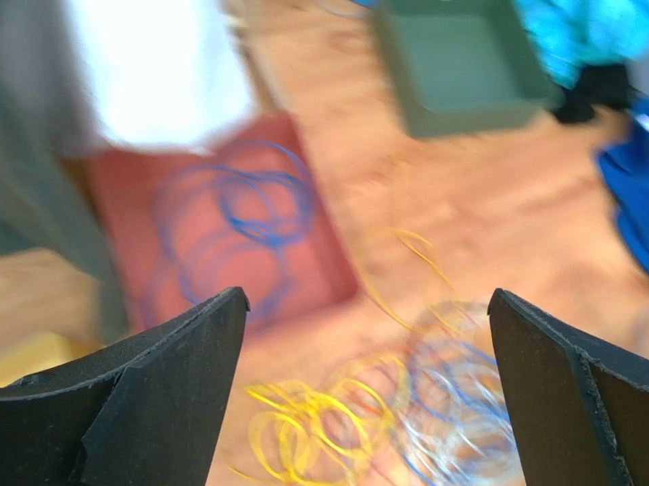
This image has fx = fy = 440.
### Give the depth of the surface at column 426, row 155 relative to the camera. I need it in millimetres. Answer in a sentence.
The camera is separated from the surface at column 426, row 155 by 514 mm.

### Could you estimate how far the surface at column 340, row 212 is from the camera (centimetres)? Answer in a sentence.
Along the camera's viewing axis, the surface at column 340, row 212 is 47.2 cm out.

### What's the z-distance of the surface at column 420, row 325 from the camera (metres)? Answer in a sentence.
In this image, the depth of the surface at column 420, row 325 is roughly 0.439 m.

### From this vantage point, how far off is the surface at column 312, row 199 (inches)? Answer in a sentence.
The surface at column 312, row 199 appears at a camera distance of 17.5 in.

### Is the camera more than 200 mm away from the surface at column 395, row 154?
yes

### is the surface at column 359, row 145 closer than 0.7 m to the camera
yes

